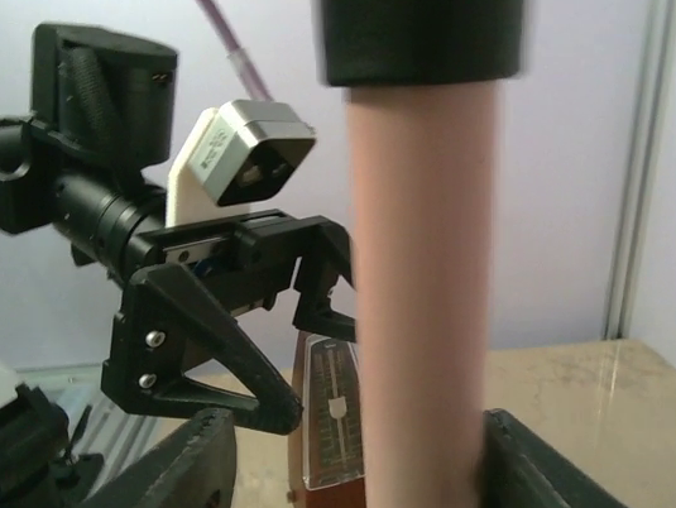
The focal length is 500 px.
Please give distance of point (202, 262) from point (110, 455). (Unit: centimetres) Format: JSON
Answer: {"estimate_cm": 47.0}
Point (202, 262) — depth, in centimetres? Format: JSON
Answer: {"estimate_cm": 23.7}
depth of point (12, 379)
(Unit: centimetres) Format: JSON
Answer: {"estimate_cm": 44.7}
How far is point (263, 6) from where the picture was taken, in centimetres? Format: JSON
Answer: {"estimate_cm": 62.1}
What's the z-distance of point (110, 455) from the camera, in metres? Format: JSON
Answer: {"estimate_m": 0.588}
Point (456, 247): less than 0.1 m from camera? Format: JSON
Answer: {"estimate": true}
